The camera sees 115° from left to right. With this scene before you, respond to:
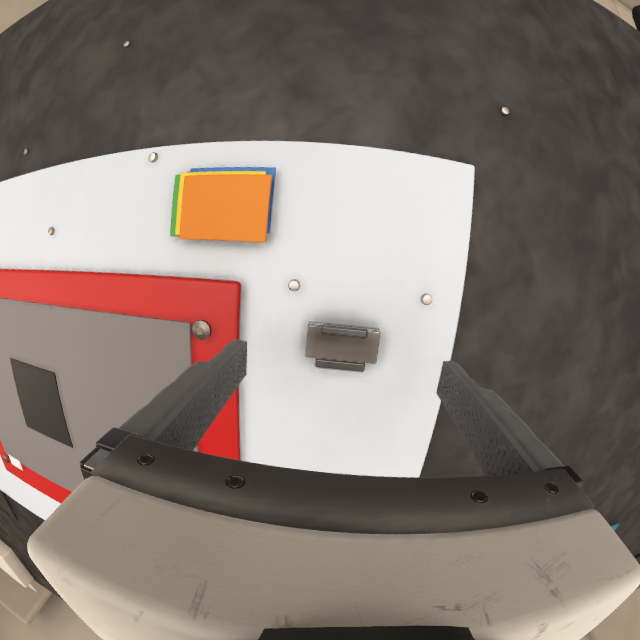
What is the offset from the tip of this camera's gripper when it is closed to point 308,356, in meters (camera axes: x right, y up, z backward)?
(-0.025, 0.005, -0.032)

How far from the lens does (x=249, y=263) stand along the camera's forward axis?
23.5 cm

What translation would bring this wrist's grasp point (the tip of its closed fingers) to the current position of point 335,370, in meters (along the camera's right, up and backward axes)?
(-0.004, -0.008, -0.045)

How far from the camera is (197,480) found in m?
0.06

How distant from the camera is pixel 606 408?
25.2 cm

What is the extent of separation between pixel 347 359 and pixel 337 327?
27mm

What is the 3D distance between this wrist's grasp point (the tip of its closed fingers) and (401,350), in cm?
6.2

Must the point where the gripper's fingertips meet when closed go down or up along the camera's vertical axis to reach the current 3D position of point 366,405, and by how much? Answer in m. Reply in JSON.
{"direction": "down", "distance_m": 0.039}

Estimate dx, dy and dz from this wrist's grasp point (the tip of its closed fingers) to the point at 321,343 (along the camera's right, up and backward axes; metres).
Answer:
(-0.015, 0.015, -0.029)

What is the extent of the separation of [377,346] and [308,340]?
2.01 inches

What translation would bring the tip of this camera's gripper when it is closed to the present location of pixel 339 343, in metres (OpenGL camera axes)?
(-0.002, 0.015, -0.028)

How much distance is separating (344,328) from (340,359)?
2.6 centimetres

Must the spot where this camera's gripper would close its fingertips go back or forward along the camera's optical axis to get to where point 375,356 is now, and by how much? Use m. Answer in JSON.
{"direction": "forward", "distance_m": 0.029}

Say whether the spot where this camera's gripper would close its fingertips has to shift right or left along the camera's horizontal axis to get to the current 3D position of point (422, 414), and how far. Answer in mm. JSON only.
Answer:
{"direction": "right", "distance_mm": 71}

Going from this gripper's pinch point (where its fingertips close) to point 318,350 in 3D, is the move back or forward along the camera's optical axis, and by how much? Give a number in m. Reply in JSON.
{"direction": "forward", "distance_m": 0.031}

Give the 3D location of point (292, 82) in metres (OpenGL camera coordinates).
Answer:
(-0.022, 0.190, -0.207)

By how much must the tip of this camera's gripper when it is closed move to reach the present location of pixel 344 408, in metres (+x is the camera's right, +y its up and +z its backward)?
(0.004, -0.041, -0.052)

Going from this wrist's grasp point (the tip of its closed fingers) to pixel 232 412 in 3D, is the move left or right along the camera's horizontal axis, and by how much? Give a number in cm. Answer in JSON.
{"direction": "left", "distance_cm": 9.0}

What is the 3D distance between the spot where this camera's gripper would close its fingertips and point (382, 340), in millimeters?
52

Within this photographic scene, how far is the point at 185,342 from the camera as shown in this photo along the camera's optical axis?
242mm
